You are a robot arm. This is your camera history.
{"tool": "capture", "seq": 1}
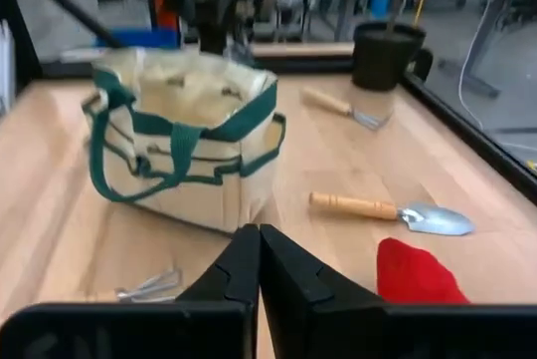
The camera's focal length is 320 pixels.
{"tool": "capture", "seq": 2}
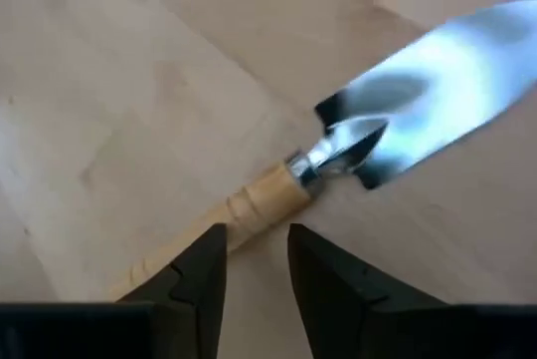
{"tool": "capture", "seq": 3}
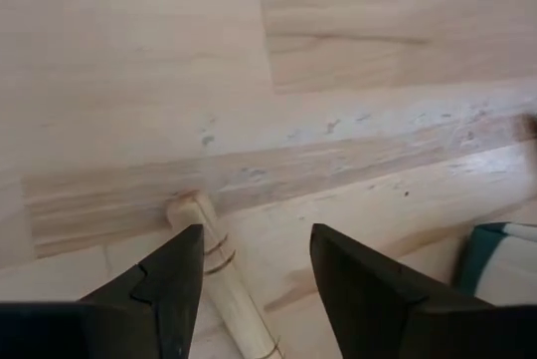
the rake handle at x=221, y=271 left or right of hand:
left
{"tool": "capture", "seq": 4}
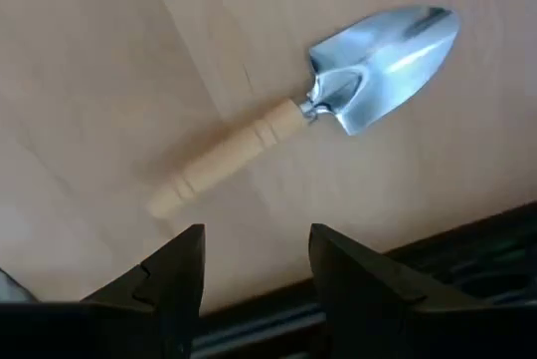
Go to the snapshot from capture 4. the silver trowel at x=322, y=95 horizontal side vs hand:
right
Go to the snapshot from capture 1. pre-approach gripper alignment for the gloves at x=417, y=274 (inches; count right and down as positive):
+5, +4
